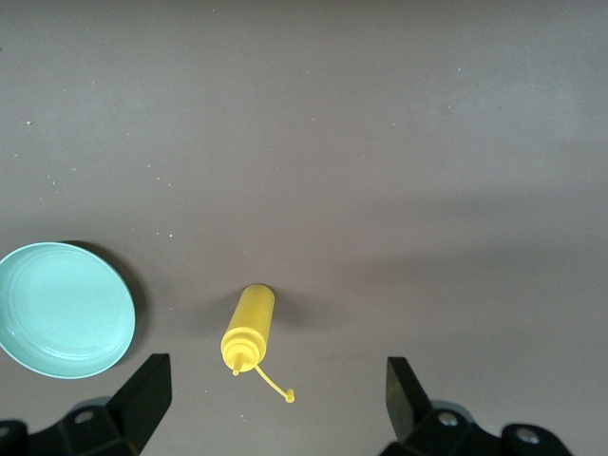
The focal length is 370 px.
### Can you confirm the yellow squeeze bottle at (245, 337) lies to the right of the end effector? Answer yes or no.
No.

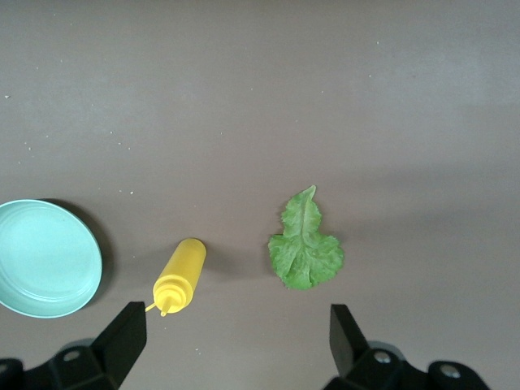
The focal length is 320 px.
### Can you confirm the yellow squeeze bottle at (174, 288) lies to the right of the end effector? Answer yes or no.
No.

